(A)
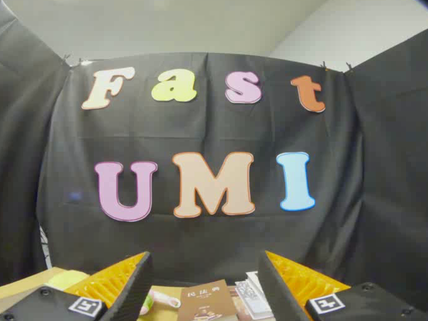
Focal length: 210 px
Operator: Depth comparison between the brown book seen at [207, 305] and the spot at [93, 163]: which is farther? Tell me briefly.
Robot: The spot at [93, 163] lies farther out.
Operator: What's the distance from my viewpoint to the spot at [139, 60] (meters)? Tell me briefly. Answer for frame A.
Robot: About 1.146 meters.
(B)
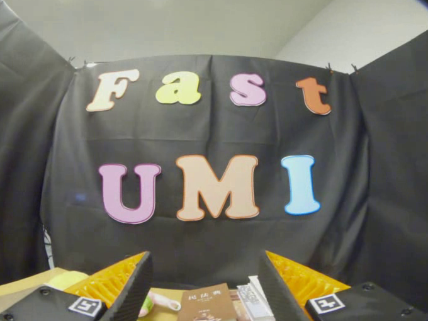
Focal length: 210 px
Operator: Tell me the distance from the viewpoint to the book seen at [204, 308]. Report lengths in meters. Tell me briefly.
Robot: Around 0.455 meters.
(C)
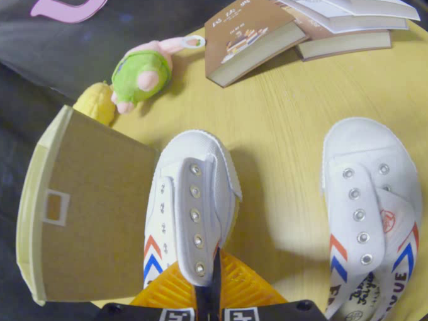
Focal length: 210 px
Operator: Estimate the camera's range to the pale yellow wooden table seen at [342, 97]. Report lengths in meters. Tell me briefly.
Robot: I'd estimate 0.209 meters.
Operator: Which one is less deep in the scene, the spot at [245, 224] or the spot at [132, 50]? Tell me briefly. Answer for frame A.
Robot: It's the spot at [245, 224].
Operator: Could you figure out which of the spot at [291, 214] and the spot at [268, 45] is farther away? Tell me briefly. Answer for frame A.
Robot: The spot at [268, 45] sits farther back.
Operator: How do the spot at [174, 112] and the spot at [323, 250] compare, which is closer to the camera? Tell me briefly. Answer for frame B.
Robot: The spot at [323, 250] is nearer.
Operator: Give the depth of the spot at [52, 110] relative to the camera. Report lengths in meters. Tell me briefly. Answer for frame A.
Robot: Roughly 0.936 meters from the viewpoint.
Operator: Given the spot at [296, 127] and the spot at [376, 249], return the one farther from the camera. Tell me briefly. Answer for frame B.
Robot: The spot at [296, 127], it's more distant.
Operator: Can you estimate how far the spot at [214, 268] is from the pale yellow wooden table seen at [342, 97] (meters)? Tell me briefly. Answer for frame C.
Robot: Approximately 0.250 meters.
